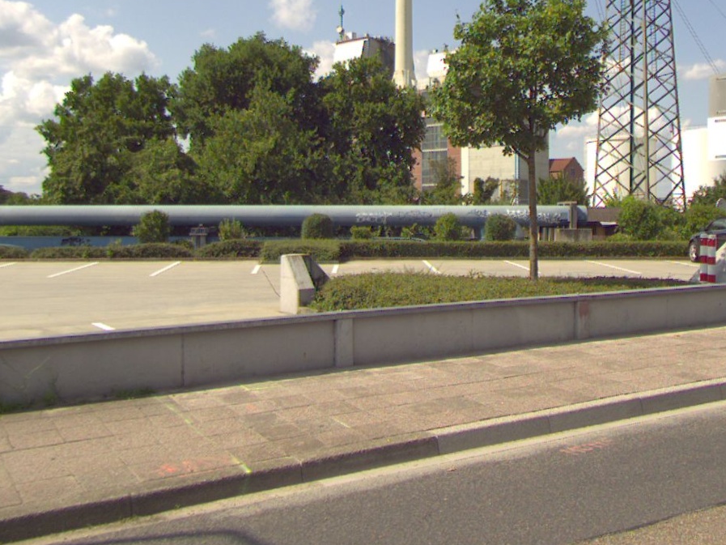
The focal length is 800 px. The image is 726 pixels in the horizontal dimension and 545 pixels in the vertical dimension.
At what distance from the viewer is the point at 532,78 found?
1042 cm

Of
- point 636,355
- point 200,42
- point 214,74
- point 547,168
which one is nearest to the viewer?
point 636,355

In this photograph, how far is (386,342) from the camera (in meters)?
7.60

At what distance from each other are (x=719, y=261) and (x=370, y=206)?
83.9 feet

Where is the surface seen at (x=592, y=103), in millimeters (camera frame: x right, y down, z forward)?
(3116, -2200, 10652)

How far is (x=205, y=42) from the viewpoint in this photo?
70.9m

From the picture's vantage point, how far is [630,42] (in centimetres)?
6765

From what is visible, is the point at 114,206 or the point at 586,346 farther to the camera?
the point at 114,206

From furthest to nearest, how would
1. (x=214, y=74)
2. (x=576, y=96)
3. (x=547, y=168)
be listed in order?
(x=547, y=168)
(x=214, y=74)
(x=576, y=96)

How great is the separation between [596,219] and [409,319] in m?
41.3

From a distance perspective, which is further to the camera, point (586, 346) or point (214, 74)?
point (214, 74)

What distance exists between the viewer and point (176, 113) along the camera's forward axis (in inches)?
2662

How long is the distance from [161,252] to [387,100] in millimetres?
44136

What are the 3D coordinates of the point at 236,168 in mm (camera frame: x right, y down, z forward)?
(-6440, -5099, 40345)

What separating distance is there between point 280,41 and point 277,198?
34588 mm

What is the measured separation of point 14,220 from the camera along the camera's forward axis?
136ft

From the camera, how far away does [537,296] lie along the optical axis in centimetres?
857

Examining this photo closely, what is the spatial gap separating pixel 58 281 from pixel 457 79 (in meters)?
10.7

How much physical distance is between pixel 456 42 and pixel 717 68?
3.80 m

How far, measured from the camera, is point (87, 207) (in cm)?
3674

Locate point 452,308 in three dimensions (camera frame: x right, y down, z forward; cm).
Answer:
(89, 34, 798)

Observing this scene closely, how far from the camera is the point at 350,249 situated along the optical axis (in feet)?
83.2
